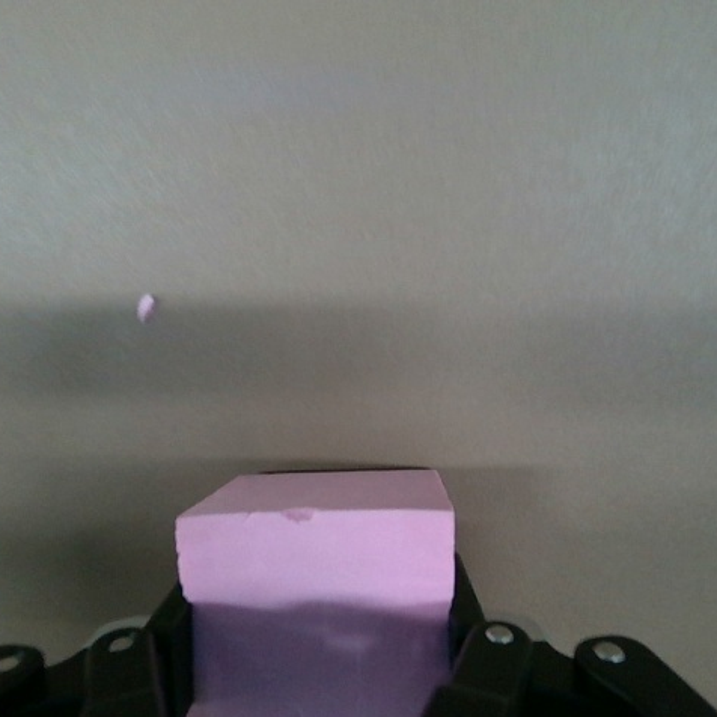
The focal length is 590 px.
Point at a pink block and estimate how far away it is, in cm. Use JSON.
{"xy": [318, 576], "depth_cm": 12.5}
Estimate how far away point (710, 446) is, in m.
0.171
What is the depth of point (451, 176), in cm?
16.6
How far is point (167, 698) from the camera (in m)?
0.114
